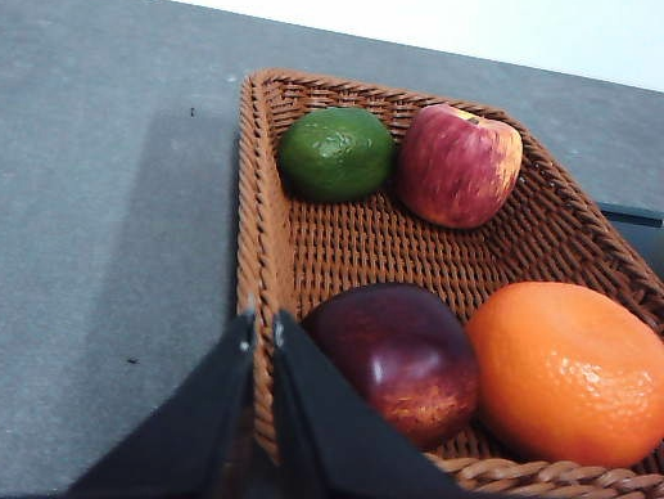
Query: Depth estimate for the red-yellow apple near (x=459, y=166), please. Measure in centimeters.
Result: 33.2 centimeters
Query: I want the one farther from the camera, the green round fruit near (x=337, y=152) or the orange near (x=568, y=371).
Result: the green round fruit
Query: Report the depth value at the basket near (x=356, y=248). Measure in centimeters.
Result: 33.5 centimeters
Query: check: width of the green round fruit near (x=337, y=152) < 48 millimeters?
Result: no
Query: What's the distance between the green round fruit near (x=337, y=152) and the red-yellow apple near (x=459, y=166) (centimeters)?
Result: 6.9 centimeters
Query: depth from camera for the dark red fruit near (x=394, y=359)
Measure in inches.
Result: 7.7 inches
